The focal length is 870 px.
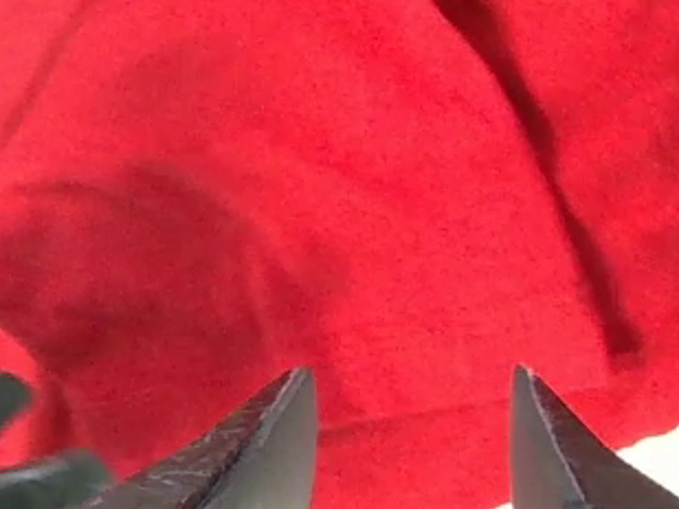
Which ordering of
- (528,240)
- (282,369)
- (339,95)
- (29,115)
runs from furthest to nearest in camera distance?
(29,115), (282,369), (339,95), (528,240)

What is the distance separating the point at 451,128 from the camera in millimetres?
207

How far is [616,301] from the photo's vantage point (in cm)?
19.1

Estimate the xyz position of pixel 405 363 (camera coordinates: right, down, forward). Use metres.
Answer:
(0.018, 0.029, 0.231)

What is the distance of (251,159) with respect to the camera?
0.809ft

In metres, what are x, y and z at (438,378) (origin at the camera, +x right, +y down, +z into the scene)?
(0.026, 0.033, 0.225)

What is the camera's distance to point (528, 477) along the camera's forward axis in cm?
11.6

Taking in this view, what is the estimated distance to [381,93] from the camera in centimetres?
21.8

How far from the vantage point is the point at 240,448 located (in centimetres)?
10.7

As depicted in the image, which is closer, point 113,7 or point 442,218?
point 442,218

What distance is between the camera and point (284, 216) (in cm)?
24.5

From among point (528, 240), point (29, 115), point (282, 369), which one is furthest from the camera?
point (29, 115)

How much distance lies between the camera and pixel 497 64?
19.7 centimetres

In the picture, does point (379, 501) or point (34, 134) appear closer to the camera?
point (379, 501)

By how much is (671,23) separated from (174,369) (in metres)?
0.180

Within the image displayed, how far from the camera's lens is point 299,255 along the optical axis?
0.245m

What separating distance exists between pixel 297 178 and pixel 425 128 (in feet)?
0.144

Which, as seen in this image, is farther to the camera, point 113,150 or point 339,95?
point 113,150

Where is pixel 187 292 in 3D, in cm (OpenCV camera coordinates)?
(-4.5, 1.2, 26.9)

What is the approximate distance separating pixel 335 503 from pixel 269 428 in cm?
15.0

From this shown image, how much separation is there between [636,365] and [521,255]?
3.7cm

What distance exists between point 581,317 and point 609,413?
0.082 feet

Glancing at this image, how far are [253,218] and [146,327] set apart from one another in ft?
0.187
